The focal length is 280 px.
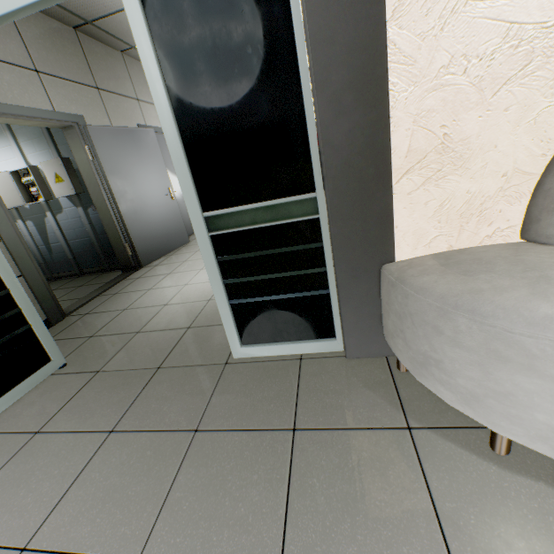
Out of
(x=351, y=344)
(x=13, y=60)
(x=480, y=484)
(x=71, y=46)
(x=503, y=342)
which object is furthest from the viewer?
(x=71, y=46)

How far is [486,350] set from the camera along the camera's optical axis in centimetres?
88

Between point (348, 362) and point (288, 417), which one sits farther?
point (348, 362)

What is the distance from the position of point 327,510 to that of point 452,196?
1.36m

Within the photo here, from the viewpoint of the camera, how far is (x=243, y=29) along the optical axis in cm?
121

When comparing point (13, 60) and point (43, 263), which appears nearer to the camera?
point (13, 60)

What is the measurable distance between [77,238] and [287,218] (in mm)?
4608

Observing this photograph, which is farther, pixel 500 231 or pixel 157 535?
pixel 500 231

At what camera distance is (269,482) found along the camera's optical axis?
3.66 ft

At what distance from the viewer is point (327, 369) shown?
163 centimetres

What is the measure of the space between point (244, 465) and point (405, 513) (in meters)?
0.62

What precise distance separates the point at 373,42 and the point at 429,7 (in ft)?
0.72

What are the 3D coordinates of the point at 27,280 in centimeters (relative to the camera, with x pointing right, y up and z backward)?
(-250, -3, -283)

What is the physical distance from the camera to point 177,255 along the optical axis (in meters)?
4.90

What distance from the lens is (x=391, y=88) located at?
3.80ft

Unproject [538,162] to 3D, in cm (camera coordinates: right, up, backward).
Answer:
(109, 48, -119)

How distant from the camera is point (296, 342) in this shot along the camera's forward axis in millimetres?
1789

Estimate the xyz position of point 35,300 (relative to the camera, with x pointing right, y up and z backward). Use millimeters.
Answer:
(-2491, -243, -2914)

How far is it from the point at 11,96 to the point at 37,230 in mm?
2410

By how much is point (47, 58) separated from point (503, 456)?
212 inches

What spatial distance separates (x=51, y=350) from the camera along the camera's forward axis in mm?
2157

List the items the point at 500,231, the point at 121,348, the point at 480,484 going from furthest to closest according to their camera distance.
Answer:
1. the point at 121,348
2. the point at 500,231
3. the point at 480,484

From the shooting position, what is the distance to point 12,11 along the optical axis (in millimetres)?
1277
